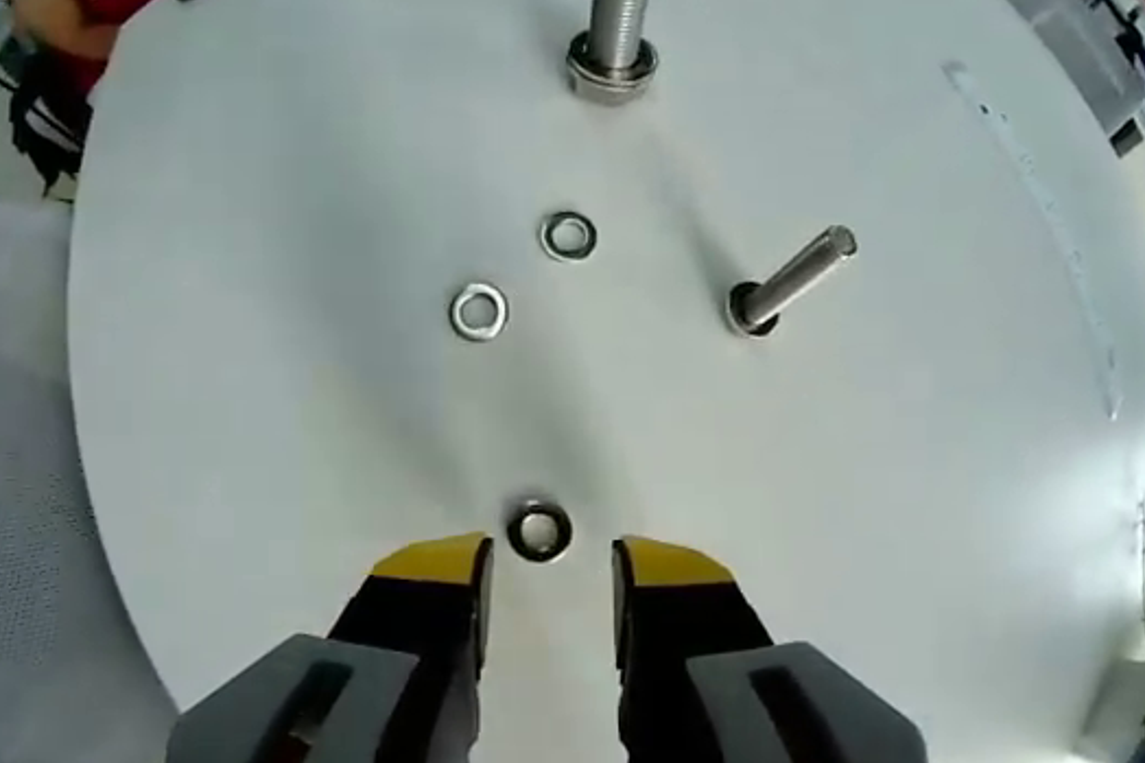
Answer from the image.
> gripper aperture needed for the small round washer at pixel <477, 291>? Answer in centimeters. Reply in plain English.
Probably around 1.9 centimeters.
